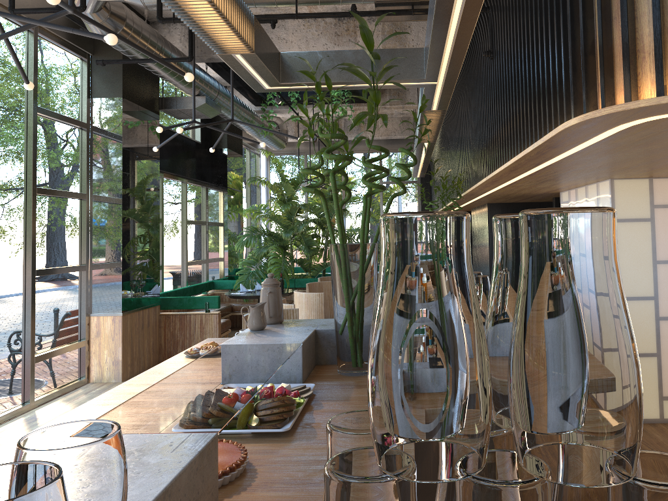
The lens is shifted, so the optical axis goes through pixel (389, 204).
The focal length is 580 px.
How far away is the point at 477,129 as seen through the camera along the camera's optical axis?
5452mm

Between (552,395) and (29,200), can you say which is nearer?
(552,395)

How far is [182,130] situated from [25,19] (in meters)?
2.47

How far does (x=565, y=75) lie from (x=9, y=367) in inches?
218

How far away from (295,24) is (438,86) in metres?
5.22

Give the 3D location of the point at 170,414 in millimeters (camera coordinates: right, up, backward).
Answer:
(-502, -484, -1332)

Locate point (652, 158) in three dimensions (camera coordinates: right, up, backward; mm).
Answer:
(1596, 279, -3511)

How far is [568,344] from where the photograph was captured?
0.43m

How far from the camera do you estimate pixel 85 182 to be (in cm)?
665

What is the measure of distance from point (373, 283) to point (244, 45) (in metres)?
1.03

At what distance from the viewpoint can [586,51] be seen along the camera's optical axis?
7.59ft

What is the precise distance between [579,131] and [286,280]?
330 inches

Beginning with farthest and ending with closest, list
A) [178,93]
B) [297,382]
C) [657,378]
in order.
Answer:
[178,93]
[657,378]
[297,382]

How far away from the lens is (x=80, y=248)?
21.6 feet

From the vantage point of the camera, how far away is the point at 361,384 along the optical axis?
214 cm

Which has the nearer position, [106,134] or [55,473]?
[55,473]

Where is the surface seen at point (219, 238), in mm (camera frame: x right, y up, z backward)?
(-3123, -630, -10659)

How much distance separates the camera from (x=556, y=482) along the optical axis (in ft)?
1.43

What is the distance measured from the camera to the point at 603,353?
1.41ft

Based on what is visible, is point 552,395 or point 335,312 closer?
point 552,395

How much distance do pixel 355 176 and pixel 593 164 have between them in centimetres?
1137

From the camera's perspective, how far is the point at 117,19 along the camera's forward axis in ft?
17.5

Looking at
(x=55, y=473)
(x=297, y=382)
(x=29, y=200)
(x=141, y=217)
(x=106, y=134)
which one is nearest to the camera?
(x=55, y=473)
